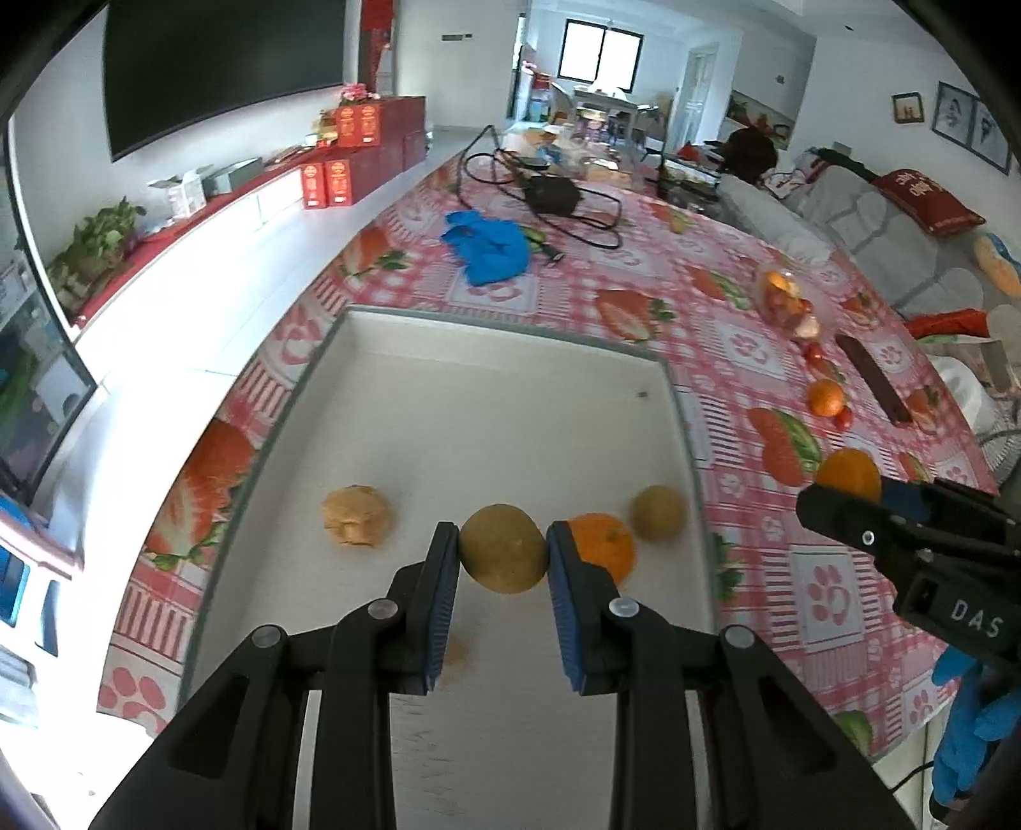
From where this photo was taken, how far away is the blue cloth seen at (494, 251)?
34.1 cm or so.
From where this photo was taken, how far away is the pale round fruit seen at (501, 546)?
10.5 cm or so.
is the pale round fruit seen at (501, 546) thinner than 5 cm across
Yes.
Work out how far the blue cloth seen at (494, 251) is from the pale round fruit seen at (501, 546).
That's roughly 31.1 cm.
